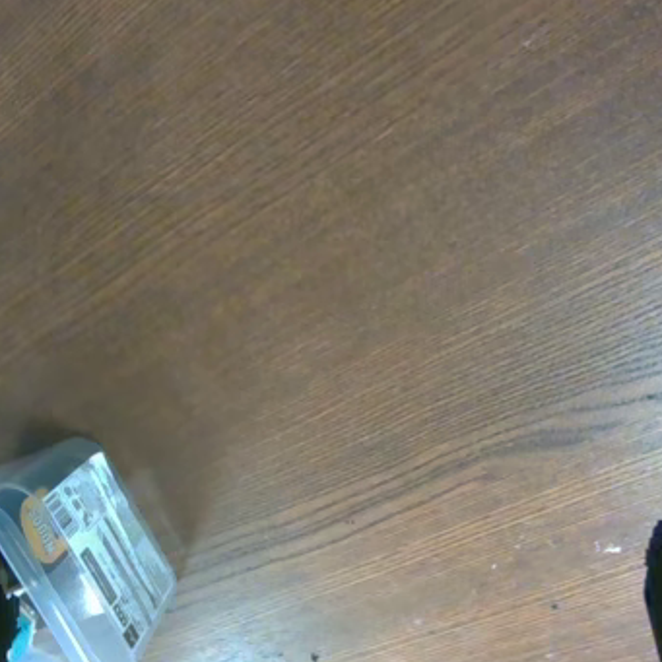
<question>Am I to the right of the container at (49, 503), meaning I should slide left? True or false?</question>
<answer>True.</answer>
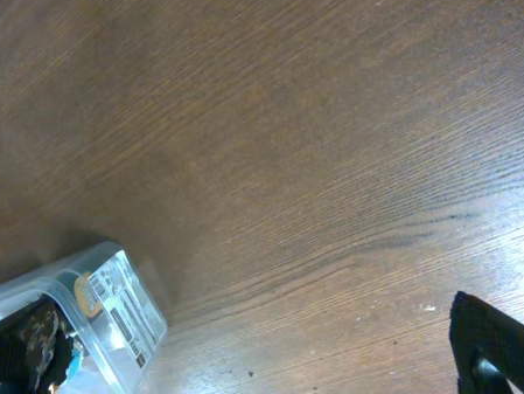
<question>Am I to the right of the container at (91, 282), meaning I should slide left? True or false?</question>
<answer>True.</answer>
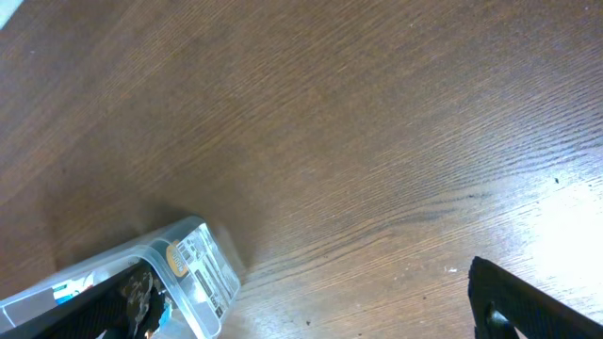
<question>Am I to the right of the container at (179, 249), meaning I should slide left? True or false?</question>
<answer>True.</answer>
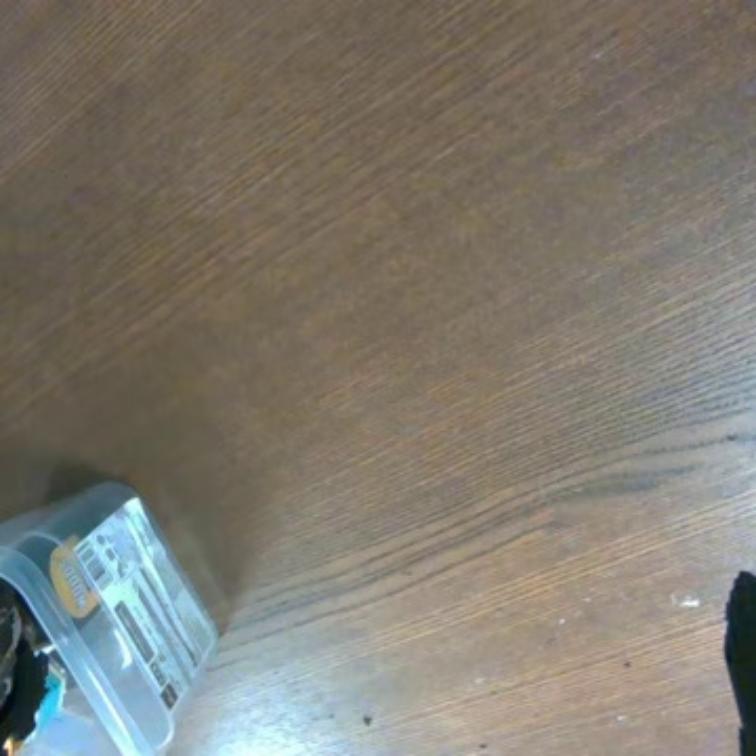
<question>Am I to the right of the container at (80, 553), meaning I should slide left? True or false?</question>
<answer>True.</answer>
